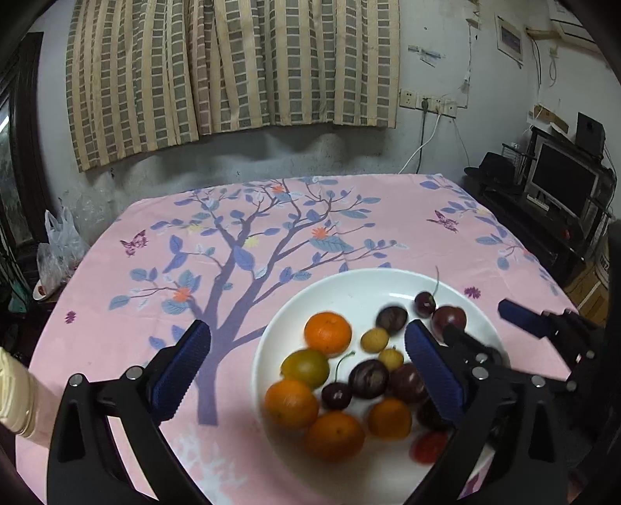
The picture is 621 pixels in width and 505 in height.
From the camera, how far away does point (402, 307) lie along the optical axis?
0.237 meters

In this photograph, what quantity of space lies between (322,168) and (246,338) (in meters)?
0.908

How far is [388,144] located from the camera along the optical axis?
0.977m

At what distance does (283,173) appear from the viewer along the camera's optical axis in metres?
1.003

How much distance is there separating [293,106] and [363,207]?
0.550m

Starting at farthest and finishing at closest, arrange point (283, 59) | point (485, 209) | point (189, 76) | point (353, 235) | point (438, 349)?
point (283, 59)
point (189, 76)
point (485, 209)
point (353, 235)
point (438, 349)

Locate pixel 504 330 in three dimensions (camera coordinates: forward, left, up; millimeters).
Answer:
(224, -253, -100)

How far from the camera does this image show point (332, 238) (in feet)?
1.243

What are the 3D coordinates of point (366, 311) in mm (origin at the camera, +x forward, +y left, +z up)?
(261, -64, -66)

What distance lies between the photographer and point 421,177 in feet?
1.915

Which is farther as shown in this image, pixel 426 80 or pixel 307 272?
pixel 426 80

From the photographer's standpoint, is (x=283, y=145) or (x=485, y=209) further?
(x=283, y=145)

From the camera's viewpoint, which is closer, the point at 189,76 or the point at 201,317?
the point at 201,317

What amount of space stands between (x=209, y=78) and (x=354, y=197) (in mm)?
695

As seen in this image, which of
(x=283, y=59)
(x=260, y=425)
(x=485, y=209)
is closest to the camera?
(x=260, y=425)

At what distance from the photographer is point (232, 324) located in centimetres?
25.4

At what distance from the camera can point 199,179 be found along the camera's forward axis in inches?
37.18

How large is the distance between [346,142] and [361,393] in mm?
988

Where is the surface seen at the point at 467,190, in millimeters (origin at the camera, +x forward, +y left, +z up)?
(1112, -883, 352)

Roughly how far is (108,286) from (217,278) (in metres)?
0.201

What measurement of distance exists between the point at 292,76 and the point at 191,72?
360mm

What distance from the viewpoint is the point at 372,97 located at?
0.749 metres

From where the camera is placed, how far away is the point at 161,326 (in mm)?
243
